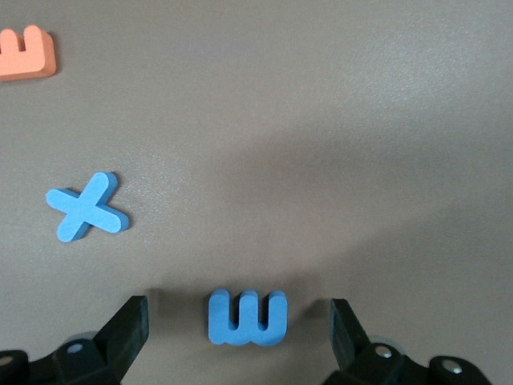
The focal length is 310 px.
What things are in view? Two blue letters, one orange letter, black gripper fingers, grey surface
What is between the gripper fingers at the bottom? It is a blue letter shaped like a rounded W.
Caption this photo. Robot gripper over colourful toy letters
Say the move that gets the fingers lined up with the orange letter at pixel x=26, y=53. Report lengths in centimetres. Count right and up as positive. [-9.5, 12.8]
